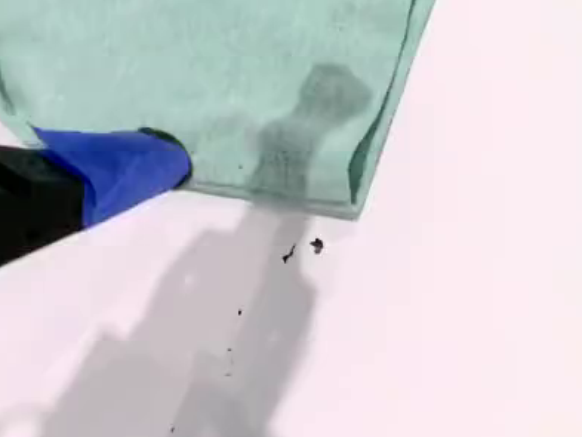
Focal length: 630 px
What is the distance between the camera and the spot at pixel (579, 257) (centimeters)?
12.4 cm
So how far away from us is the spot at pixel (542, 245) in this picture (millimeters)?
127 mm
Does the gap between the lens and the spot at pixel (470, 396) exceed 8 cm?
Yes
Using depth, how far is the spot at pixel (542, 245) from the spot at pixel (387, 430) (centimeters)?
5.0 cm
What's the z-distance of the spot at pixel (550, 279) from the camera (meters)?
0.125 m
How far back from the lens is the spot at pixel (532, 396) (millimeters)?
122 mm
